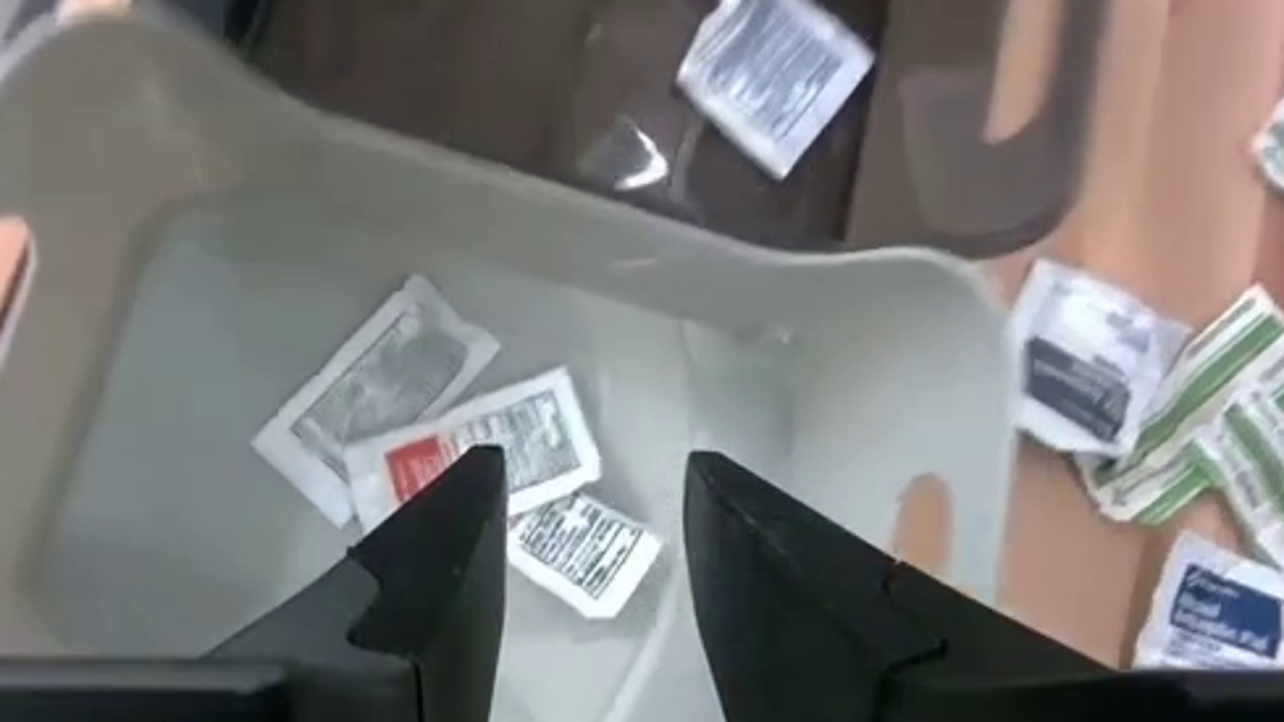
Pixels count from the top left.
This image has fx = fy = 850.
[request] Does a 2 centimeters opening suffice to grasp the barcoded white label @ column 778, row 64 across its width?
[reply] nope
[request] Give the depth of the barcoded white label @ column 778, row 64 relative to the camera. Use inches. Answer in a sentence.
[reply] The estimated depth of the barcoded white label @ column 778, row 64 from the camera is 9.7 inches.
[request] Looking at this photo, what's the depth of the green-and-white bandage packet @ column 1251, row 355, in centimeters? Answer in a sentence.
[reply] Measured from the camera, the green-and-white bandage packet @ column 1251, row 355 is 25.5 centimeters away.
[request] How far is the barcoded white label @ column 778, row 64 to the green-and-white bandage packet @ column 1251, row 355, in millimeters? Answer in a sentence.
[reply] Between the barcoded white label @ column 778, row 64 and the green-and-white bandage packet @ column 1251, row 355, the distance is 170 millimeters.
